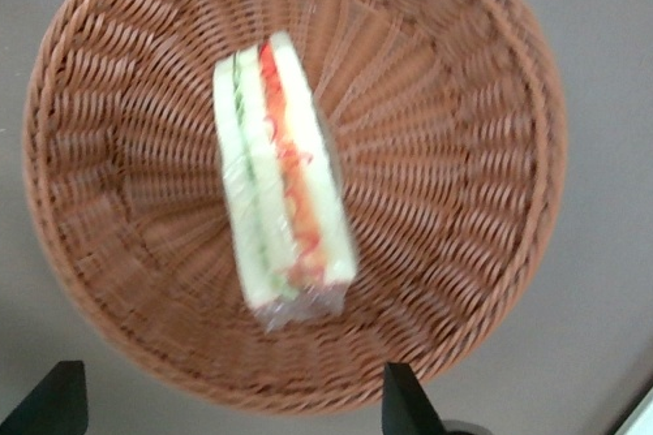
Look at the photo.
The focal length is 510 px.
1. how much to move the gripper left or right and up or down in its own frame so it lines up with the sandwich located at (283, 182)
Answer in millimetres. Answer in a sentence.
To center the sandwich located at (283, 182) on the tool axis, the gripper moves 16 mm right and 53 mm up.
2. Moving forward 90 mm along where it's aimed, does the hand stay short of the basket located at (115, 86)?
yes
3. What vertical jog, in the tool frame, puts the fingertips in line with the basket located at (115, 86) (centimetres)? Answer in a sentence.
The gripper's vertical error to the basket located at (115, 86), expressed in its own frame, is 10.1 cm up.
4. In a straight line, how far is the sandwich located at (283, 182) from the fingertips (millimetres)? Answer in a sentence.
Distance from the claw tips to the sandwich located at (283, 182) is estimated at 91 mm.
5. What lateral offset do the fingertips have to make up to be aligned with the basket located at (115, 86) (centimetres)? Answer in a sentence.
The off-center distance of the basket located at (115, 86) from the gripper centerline is 8.3 cm left.
